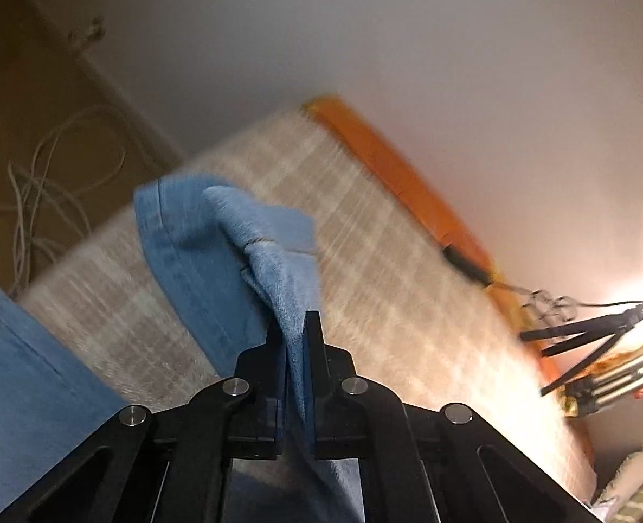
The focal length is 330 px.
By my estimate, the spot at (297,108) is 309 mm from the camera.
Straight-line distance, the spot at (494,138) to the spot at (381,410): 361 mm.
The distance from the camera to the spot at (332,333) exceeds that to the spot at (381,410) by 142 mm.
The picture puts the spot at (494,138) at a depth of 328 mm.
